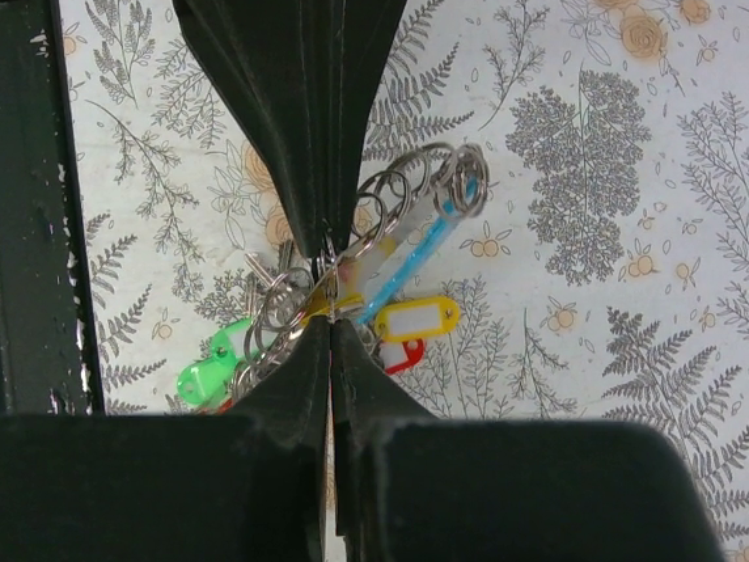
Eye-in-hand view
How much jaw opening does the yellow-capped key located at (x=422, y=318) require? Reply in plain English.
Roughly 0.8 inches.
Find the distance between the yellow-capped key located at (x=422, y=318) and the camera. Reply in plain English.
Roughly 10.9 inches.
